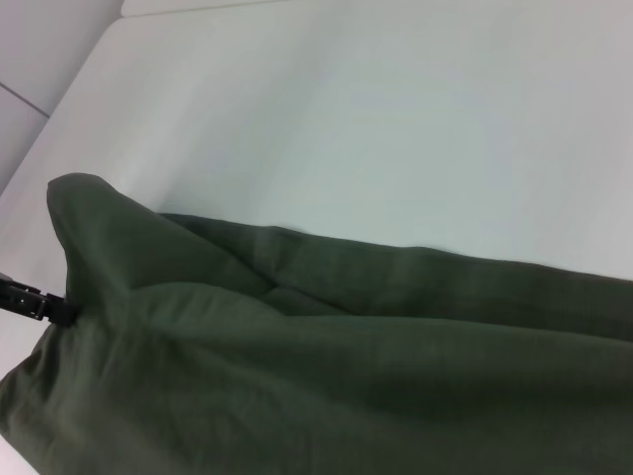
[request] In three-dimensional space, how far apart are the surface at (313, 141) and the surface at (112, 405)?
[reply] around 23.6 cm
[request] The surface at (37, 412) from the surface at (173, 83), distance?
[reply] around 34.1 cm
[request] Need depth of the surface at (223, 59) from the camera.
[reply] around 59.7 cm
